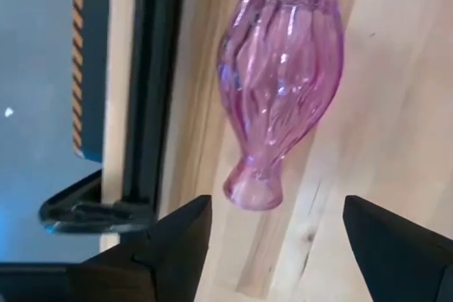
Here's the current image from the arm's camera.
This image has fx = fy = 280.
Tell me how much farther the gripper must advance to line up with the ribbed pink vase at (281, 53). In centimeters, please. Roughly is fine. About 3 centimeters along the axis.
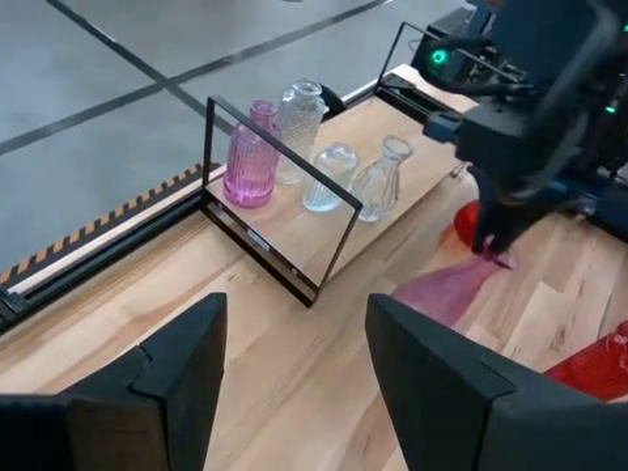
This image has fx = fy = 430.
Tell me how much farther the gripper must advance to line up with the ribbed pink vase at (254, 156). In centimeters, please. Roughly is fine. About 39 centimeters along the axis.
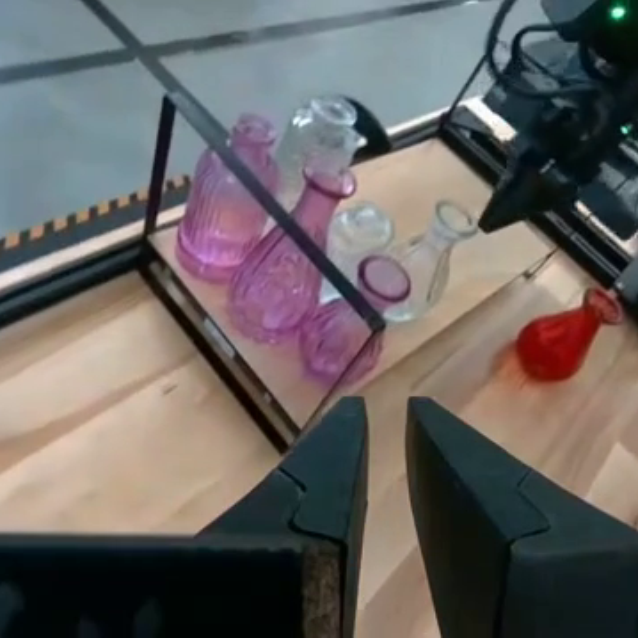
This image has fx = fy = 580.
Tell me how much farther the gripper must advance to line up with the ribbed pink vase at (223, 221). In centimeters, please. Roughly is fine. About 32 centimeters along the axis.
